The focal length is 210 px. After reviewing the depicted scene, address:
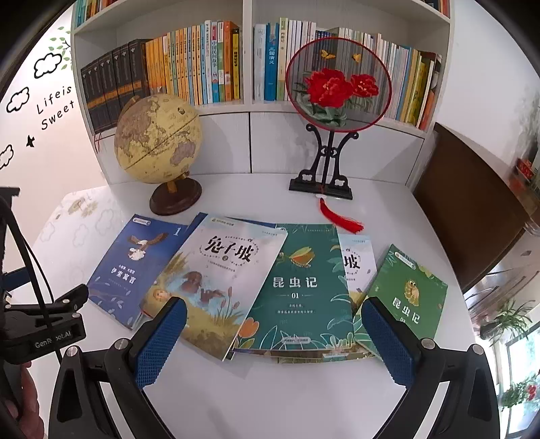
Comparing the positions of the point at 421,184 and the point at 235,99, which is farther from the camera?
the point at 421,184

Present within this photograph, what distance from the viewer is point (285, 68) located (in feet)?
1.187

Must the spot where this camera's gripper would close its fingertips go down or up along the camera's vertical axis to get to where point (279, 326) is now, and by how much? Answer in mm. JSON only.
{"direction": "down", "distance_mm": 82}

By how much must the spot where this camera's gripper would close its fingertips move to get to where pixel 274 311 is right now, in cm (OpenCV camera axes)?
(0.2, 6.4, 15.3)

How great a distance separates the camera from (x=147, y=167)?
0.304 m

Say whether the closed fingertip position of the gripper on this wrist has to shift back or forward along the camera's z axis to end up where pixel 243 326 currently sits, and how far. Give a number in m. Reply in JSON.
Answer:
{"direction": "forward", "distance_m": 0.140}

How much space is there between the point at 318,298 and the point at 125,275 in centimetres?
34.3

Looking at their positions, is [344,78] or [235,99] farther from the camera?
[235,99]

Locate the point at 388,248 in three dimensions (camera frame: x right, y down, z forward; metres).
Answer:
(0.239, 0.019, 0.384)

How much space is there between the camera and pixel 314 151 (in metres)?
0.491

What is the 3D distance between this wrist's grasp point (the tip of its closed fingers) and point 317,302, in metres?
0.179

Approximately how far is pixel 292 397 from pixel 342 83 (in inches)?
20.44

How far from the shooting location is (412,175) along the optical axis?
518 mm

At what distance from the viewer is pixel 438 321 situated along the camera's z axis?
0.891 feet

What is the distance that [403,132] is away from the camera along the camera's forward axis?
16.55 inches

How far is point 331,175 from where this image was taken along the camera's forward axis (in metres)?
0.488

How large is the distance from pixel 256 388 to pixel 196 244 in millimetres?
253

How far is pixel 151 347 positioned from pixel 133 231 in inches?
16.03

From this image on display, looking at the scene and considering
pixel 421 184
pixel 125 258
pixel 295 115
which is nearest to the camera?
pixel 125 258

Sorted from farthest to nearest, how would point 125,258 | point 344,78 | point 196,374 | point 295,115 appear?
point 295,115, point 125,258, point 344,78, point 196,374

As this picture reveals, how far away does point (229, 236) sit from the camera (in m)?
0.357

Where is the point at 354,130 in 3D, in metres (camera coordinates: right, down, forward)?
(0.167, -0.225, 0.362)

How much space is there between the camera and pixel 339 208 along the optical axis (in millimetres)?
456

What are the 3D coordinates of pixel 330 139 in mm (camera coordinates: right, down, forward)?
(122, -211, 390)

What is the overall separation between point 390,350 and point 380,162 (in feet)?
1.852

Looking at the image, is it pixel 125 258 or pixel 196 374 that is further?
pixel 125 258

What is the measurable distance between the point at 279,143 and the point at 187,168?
23.6cm
